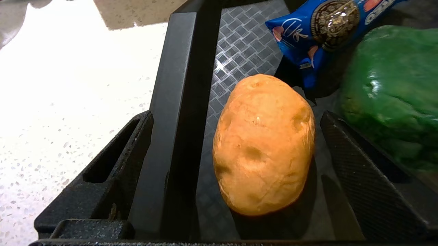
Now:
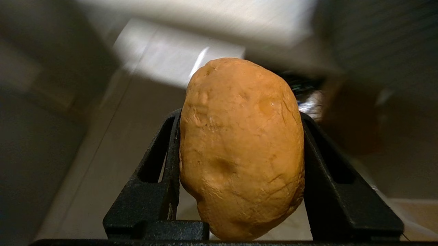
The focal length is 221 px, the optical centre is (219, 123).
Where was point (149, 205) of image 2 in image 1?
on the gripper
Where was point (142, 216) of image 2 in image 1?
on the gripper
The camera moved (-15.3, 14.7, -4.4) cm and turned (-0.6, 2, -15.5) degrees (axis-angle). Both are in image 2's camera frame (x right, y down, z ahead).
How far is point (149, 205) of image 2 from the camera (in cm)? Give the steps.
Same point in image 1: it moves with the camera, so can't triangulate
Depth by eye ≈ 6.8 cm
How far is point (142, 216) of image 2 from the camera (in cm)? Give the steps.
Same point in image 1: it moves with the camera, so can't triangulate
Depth by eye ≈ 6.5 cm
